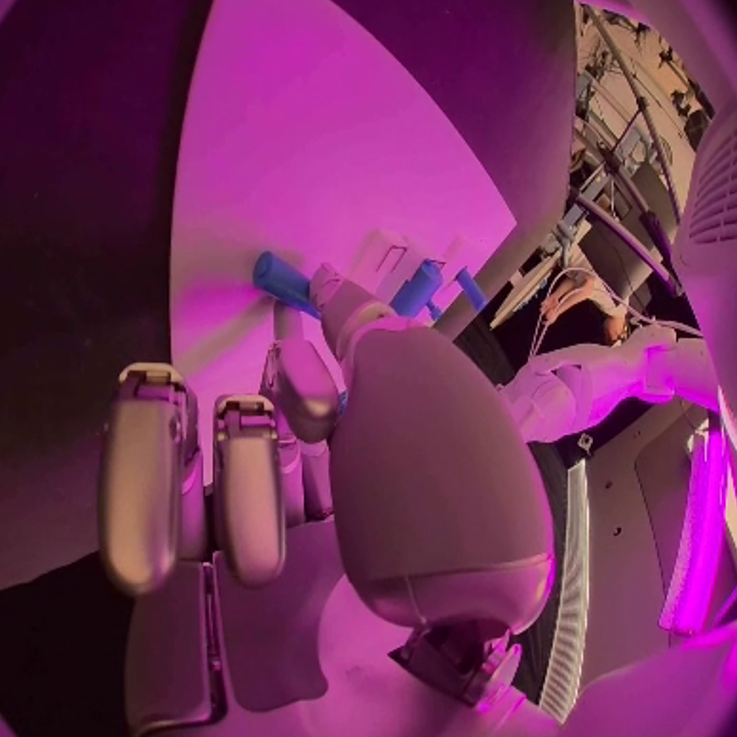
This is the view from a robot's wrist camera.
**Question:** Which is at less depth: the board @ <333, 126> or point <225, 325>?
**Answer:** board @ <333, 126>

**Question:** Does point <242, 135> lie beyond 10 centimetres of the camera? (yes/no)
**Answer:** No.

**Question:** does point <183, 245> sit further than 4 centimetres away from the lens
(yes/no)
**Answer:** Yes.

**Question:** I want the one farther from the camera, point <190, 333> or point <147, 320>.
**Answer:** point <190, 333>

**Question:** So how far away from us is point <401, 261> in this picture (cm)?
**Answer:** 16.6

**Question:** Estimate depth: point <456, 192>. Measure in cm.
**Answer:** 17.2

